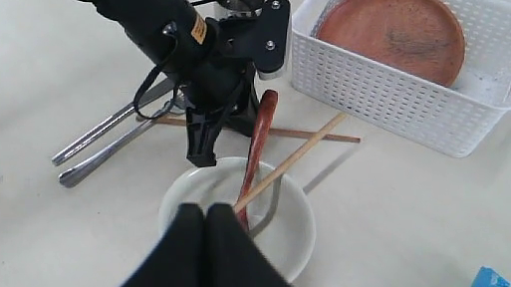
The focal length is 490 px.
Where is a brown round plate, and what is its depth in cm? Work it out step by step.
Pixel: (398, 26)
Edge pixels: (339, 3), (464, 50)
Size in pixels = √((464 − 339)² + (50 − 3)²) = 134 px
True size ≈ 13.7 cm
Distance from the camera = focal length × true size ÷ size in pixels = 490 × 13.7 ÷ 134 = 50.1 cm
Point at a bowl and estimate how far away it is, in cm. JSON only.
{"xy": [286, 240], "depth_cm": 44.3}
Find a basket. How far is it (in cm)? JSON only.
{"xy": [449, 120], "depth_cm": 45.2}
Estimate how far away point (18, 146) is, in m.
0.535
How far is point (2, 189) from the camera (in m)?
0.502
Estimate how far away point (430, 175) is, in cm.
48.0
